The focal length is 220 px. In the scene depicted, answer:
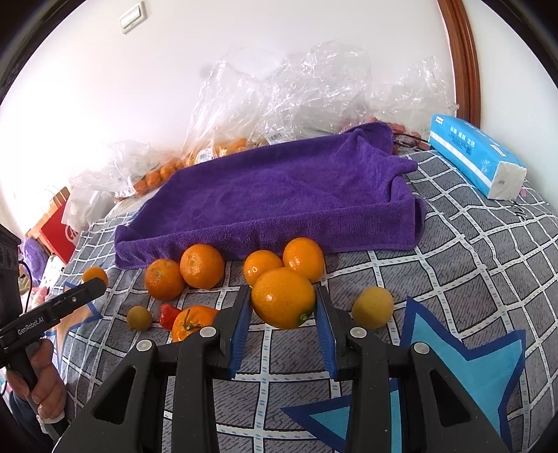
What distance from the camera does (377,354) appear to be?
0.206ft

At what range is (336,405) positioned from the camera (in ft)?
0.288

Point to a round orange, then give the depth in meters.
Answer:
[283, 298], 0.102 meters

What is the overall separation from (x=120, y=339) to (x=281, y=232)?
18.6cm

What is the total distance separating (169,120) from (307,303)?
567 mm

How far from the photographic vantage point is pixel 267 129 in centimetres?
34.1

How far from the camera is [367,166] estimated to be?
252mm

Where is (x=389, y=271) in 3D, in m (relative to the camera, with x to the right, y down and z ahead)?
(0.081, 0.026, 0.149)

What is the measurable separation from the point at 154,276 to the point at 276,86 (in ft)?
1.203

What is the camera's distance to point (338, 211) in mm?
161

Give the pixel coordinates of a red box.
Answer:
(58, 230)

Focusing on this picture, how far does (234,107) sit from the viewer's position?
0.376 metres

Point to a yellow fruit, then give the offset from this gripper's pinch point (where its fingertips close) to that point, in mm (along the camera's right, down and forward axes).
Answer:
(372, 307), offset (52, 5, -13)

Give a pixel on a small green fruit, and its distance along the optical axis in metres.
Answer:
(138,317), 0.148 metres

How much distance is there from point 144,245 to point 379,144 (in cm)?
34.7

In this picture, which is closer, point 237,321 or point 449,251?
point 237,321

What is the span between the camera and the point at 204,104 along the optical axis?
1.187 ft

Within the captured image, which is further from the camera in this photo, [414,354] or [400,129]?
[400,129]

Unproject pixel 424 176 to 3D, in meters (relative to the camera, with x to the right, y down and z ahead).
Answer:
(0.184, -0.079, 0.228)

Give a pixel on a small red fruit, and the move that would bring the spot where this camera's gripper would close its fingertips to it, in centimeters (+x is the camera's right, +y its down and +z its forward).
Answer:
(168, 314), offset (-9.0, 2.3, 1.4)

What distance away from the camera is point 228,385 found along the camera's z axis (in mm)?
110

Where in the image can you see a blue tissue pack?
[478,160]
